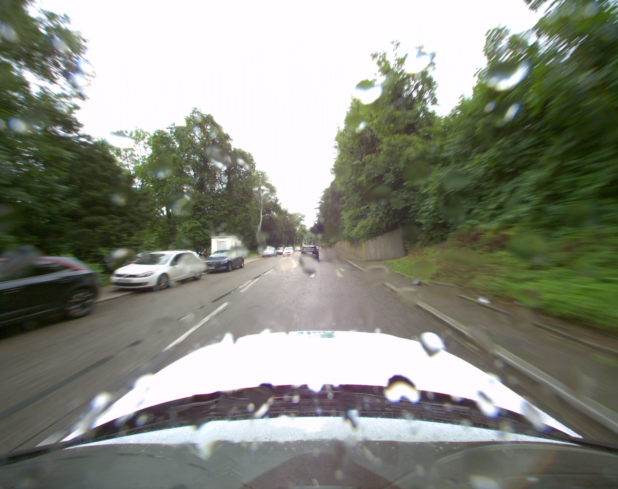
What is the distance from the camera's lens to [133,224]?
436 inches

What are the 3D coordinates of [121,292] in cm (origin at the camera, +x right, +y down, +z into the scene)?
(-702, 179, 848)

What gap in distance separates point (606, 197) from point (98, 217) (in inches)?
656

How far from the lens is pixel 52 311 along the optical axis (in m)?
5.00

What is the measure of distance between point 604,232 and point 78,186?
57.2 ft

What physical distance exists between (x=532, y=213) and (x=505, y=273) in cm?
163

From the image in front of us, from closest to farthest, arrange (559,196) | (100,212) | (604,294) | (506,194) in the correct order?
1. (604,294)
2. (559,196)
3. (506,194)
4. (100,212)

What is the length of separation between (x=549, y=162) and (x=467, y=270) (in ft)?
11.5

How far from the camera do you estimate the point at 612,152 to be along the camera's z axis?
17.1 feet

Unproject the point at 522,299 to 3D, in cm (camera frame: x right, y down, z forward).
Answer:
(403, 107, 446)

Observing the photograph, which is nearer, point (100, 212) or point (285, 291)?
point (285, 291)

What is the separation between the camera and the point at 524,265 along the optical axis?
17.2 feet

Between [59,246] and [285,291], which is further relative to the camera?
[59,246]

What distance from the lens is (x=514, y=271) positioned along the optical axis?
523 centimetres

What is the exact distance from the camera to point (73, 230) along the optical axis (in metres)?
9.34

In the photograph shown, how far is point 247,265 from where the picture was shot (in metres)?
20.5

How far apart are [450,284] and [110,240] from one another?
1352 cm

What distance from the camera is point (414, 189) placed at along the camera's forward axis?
45.4 feet

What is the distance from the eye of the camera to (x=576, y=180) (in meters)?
5.60

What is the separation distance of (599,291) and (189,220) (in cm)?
3908

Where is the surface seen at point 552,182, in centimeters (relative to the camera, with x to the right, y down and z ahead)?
(620, -154, 601)

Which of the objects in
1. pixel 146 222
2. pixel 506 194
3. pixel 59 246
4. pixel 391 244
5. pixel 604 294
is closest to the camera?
pixel 604 294

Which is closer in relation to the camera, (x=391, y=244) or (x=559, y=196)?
(x=559, y=196)
